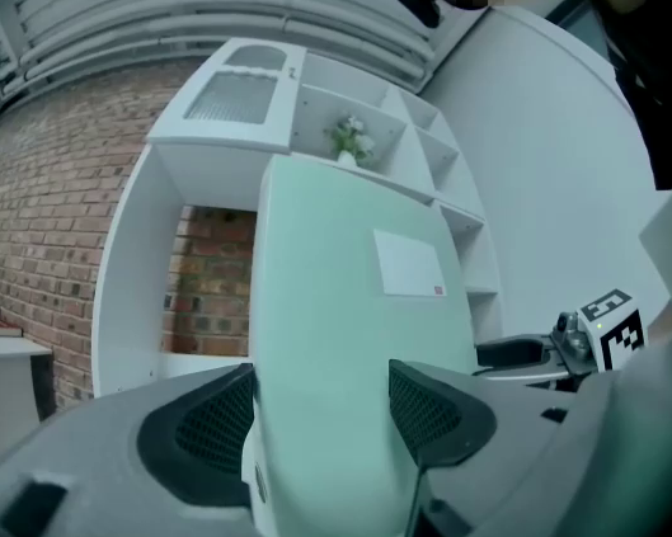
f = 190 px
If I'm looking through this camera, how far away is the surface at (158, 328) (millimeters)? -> Estimated at 346 mm.
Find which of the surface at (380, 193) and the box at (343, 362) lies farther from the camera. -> the surface at (380, 193)
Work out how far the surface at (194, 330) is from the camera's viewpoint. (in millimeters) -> Roughly 453 mm from the viewpoint.
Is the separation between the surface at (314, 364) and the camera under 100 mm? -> yes
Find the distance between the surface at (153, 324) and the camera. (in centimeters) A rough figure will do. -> It's 33 cm away.
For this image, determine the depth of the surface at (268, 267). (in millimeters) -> It's 101 mm away.
